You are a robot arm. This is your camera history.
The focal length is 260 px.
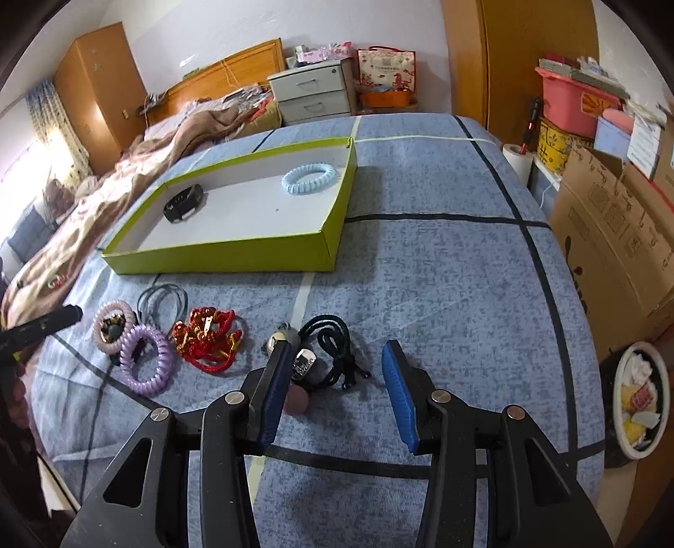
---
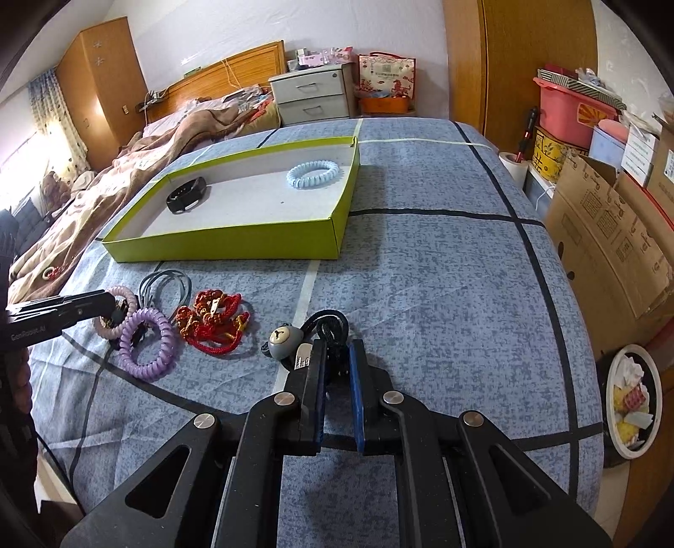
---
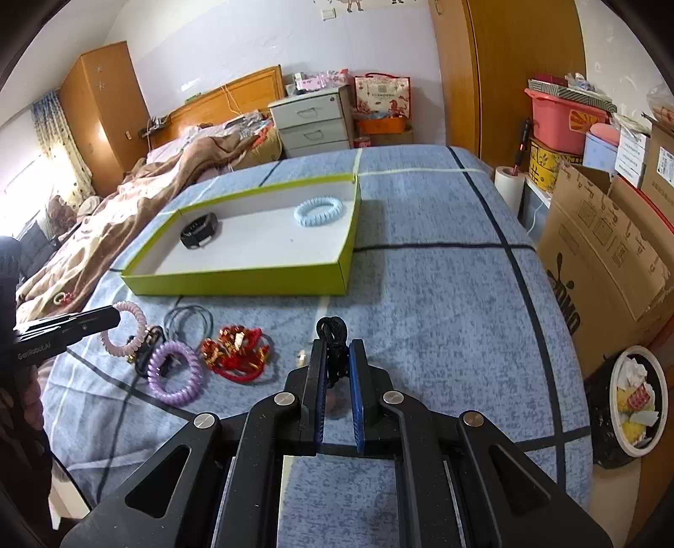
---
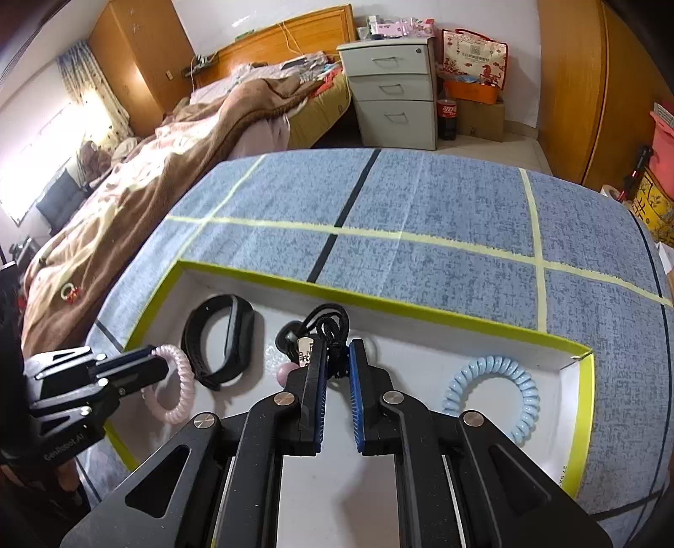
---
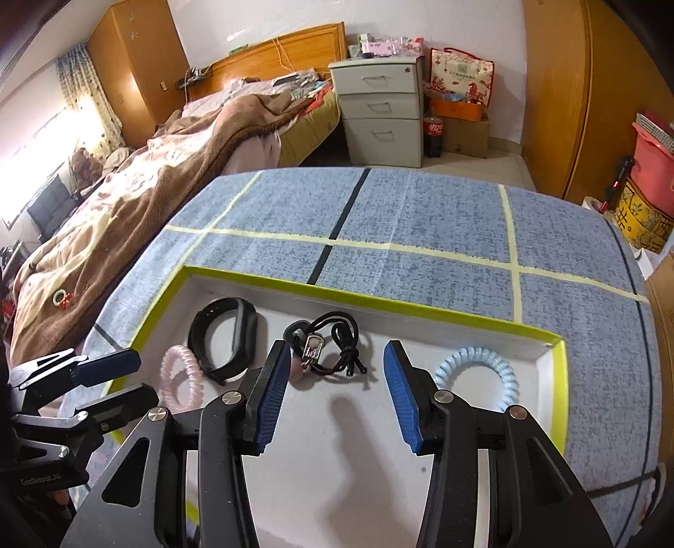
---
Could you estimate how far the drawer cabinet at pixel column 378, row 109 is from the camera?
99.3cm
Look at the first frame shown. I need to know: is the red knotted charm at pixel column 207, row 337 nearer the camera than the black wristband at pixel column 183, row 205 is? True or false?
True
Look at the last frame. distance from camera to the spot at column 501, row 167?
110.3cm
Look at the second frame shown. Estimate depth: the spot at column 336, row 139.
24.2cm
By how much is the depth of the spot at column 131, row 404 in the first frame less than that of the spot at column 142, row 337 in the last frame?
3.6cm
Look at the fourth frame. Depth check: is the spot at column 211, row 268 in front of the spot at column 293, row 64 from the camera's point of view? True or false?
True
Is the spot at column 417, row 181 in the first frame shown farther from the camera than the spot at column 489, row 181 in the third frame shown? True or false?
False
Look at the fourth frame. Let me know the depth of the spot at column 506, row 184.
18.2cm
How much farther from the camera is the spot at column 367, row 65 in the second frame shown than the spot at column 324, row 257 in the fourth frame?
94.3cm
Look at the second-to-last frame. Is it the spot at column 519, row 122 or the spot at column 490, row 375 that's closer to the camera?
The spot at column 490, row 375
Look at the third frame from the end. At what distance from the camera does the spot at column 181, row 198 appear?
46.8cm
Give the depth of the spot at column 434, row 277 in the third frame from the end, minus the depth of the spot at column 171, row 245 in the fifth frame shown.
-9.1cm
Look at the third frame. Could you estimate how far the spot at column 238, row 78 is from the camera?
133.6cm
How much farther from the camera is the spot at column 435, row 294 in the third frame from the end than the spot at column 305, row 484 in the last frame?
6.7cm
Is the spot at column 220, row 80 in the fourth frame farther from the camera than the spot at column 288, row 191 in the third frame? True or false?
True
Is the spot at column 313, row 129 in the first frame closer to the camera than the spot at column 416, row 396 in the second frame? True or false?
False
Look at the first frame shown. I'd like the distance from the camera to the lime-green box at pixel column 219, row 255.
16.7cm
